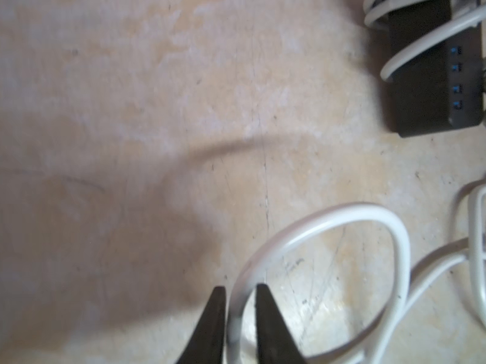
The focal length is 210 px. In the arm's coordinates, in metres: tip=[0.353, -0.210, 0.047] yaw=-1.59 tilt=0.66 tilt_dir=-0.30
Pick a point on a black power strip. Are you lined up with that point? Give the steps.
Black power strip: at (437, 85)
Spot straight below the gripper: (239, 295)
Error right in the picture ≈ 0.135 m
Error up in the picture ≈ 0.113 m
Picture right, in the arm's axes = (cos(yaw), sin(yaw)) = (cos(-1.59), sin(-1.59)) = (-0.019, -1.000)
Picture up, in the arm's axes = (-sin(yaw), cos(yaw)) = (1.000, -0.019)
Move = error right × picture right + error up × picture up = 0.135 × (-0.019, -1.000) + 0.113 × (1.000, -0.019) = (0.110, -0.137) m
Goal = tip + move = (0.353, -0.210) + (0.110, -0.137) = (0.463, -0.347) m
Length of the move = √(0.110² + (-0.137)²) = 0.176 m
Lined up (within 0.02 m)? 0.176 ≥ 0.02, so no
